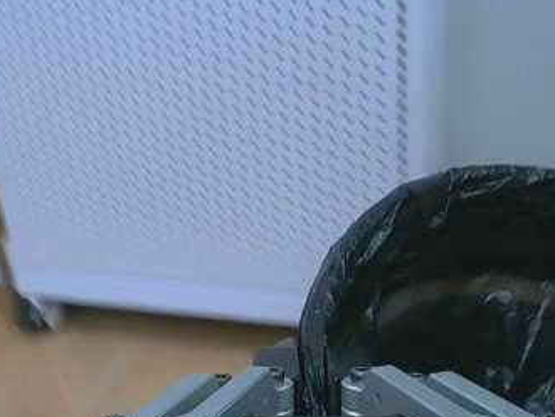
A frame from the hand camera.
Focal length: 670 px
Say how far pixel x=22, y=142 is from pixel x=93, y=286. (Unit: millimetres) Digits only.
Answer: 207
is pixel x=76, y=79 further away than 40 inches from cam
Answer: No.
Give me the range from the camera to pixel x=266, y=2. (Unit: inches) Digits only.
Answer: 25.7
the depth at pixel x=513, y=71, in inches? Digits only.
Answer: 42.8
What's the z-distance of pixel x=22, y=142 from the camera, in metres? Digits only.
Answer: 0.817
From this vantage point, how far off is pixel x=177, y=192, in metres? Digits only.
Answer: 0.777
